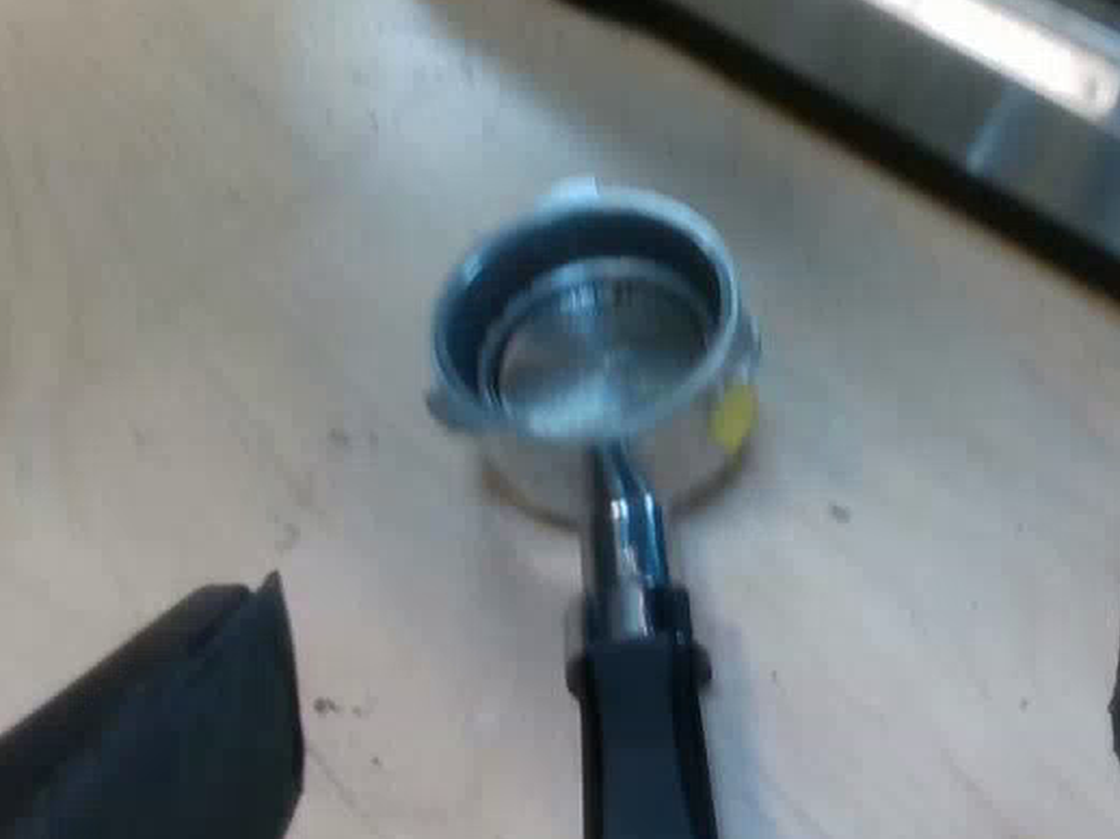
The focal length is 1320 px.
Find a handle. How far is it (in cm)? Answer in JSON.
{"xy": [647, 788], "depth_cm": 21.2}
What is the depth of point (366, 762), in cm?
24.1
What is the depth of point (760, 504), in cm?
27.0
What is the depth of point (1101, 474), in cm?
27.4
